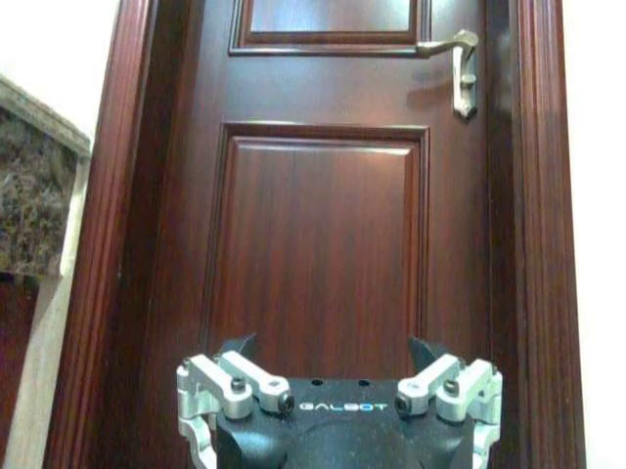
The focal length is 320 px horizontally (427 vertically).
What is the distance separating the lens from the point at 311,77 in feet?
2.24

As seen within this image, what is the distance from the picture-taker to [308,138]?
66.3 centimetres

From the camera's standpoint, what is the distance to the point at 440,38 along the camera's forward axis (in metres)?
0.67

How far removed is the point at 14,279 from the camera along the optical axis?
1.650 feet

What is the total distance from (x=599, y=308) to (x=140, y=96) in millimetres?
821

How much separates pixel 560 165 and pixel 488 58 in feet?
0.78

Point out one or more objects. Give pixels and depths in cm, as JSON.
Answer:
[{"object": "door", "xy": [323, 234], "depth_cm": 62.8}]

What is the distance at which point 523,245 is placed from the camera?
1.597 feet

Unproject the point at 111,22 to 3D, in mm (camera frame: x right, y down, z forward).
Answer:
(-425, -326, 632)

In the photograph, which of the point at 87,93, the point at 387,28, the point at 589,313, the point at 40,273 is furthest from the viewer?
the point at 387,28

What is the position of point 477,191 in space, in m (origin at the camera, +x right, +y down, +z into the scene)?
(0.303, -0.066, 0.604)

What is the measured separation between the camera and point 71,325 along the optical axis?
522 mm

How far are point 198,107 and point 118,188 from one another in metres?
0.22

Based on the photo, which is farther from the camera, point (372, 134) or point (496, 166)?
point (372, 134)

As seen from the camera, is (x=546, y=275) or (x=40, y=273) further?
(x=40, y=273)

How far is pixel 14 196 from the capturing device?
0.47 metres

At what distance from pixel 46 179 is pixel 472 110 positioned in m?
0.78

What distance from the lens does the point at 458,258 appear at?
23.22 inches
